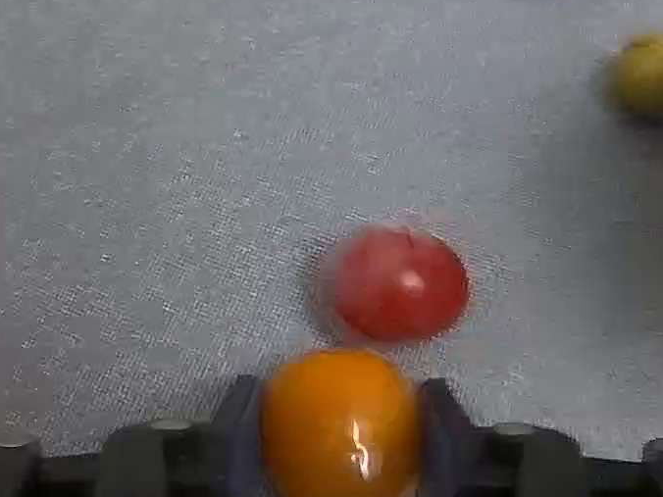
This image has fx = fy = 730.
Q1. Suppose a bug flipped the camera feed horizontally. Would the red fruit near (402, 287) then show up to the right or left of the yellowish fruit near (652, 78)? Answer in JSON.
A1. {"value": "right"}

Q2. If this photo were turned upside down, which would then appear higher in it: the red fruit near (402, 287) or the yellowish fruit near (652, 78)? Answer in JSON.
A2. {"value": "the red fruit"}

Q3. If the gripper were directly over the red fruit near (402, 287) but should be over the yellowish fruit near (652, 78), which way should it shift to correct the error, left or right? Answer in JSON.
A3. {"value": "right"}

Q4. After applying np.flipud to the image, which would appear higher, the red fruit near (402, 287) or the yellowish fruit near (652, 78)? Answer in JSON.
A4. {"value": "the red fruit"}

